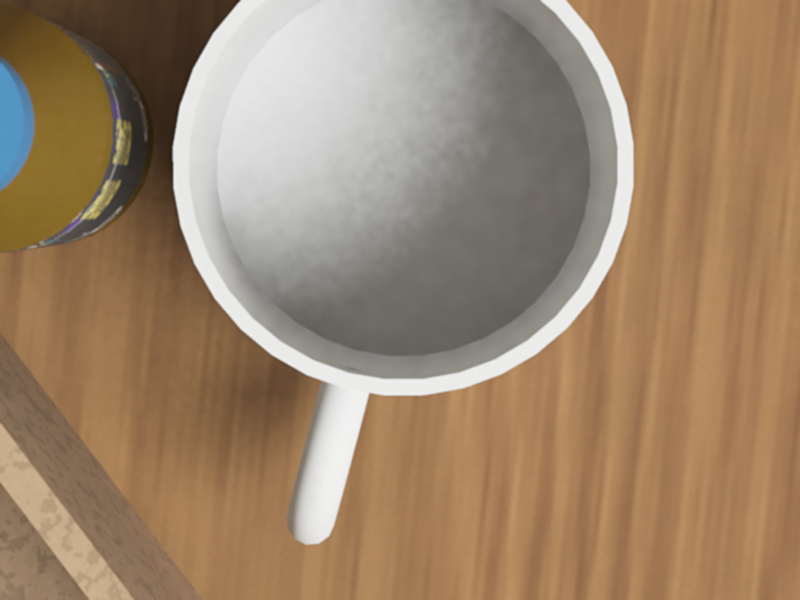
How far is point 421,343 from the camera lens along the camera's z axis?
62.1 cm

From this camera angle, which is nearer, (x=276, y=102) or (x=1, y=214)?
(x=1, y=214)

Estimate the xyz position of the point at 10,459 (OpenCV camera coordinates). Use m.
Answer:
(-0.078, 0.032, 0.551)

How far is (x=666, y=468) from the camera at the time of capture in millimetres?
626

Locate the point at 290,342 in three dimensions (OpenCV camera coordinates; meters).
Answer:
(-0.022, 0.009, 0.552)

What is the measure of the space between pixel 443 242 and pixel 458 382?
8.6 cm

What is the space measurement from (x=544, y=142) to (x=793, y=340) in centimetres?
7.3

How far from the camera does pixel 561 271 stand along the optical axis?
2.016 ft

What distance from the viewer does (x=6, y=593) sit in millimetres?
624

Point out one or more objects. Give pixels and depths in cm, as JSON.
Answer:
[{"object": "mug", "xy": [399, 196], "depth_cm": 61.9}]

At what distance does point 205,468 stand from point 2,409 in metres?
0.07

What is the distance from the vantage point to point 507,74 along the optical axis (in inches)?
24.34

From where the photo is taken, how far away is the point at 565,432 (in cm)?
62.5

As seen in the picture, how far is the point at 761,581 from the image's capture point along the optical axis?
626 mm

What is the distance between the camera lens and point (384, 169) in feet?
2.03

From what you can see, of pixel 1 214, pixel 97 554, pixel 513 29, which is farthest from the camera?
pixel 513 29

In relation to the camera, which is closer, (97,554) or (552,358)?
(97,554)

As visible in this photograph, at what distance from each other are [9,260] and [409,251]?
0.300ft
